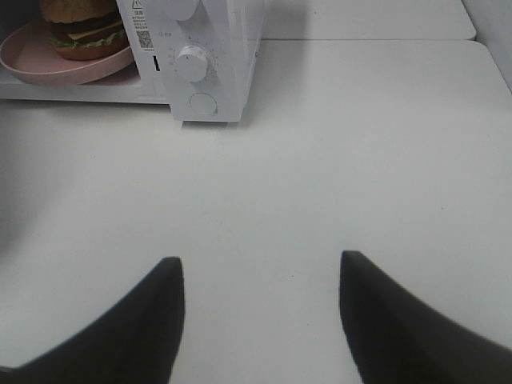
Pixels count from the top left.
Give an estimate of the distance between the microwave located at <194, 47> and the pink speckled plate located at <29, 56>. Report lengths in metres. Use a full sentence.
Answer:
The real-world distance between the microwave located at <194, 47> and the pink speckled plate located at <29, 56> is approximately 0.283 m.
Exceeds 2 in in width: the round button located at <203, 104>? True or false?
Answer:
false
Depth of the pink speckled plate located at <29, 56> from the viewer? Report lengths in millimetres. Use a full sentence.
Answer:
The z-distance from the camera to the pink speckled plate located at <29, 56> is 566 mm.
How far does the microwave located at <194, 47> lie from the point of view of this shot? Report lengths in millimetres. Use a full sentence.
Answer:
The range from the camera to the microwave located at <194, 47> is 437 mm.
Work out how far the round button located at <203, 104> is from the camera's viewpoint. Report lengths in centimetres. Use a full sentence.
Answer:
Along the camera's viewing axis, the round button located at <203, 104> is 49.7 cm out.
